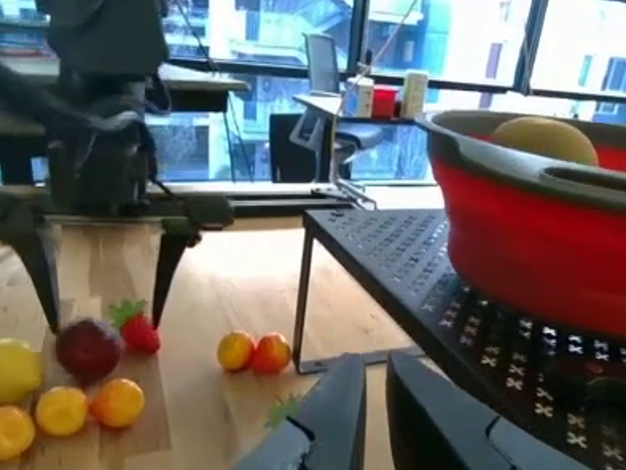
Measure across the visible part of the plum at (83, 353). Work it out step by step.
Physical size ≈ 4.1 cm
Edge pixels: (65, 368), (112, 330)
Apparent size = √((112 - 65)² + (368 - 330)²) = 60 px
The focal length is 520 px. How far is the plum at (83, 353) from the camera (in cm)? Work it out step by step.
Depth = focal length · physical size / apparent size = 520 · 4.1 / 60 = 35.5 cm
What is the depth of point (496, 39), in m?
3.570
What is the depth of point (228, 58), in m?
3.248
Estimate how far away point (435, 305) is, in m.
0.249
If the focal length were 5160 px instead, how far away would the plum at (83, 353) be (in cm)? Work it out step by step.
Depth = focal length · physical size / apparent size = 5160 · 4.1 / 60 = 352.6 cm
